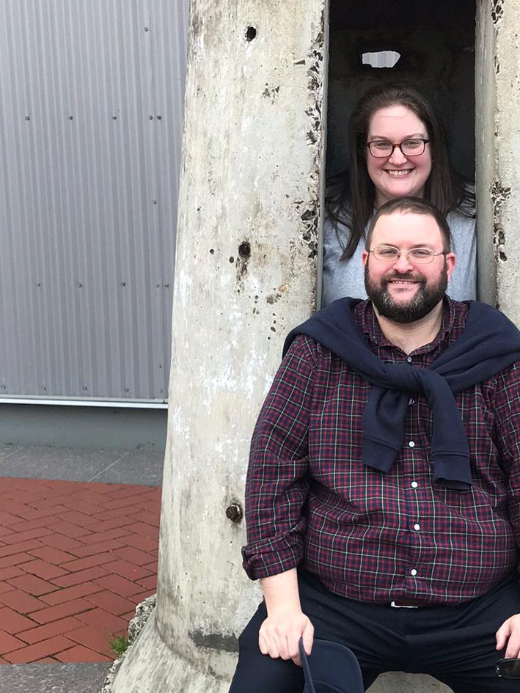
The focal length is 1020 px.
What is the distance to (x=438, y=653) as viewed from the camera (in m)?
2.30

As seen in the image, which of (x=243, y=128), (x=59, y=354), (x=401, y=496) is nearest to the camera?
(x=401, y=496)

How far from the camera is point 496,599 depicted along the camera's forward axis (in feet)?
7.56

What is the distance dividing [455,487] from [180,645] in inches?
47.8

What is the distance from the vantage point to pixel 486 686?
2.28 metres

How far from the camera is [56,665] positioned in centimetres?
395

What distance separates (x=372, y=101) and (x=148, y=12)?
3.15 metres

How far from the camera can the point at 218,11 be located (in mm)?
2732

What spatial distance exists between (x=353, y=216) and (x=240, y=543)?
97cm

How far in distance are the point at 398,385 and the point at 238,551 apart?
873mm

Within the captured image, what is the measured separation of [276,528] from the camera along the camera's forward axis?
2342 mm

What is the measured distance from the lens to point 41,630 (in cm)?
423

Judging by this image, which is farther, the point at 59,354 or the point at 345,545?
the point at 59,354

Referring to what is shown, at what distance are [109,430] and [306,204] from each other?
381 centimetres

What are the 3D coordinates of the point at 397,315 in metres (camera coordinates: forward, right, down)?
(2.31, 0.32, -0.07)

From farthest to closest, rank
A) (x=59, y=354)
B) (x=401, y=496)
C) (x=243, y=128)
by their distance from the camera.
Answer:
(x=59, y=354) → (x=243, y=128) → (x=401, y=496)

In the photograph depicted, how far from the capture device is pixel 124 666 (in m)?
3.43

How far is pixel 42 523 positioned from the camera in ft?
17.4

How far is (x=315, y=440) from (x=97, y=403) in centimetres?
396

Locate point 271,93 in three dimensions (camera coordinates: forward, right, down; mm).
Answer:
(2658, 28, -673)

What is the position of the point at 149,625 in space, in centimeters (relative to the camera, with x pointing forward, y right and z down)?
(348, -35, 90)

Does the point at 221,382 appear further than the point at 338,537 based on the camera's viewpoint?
Yes
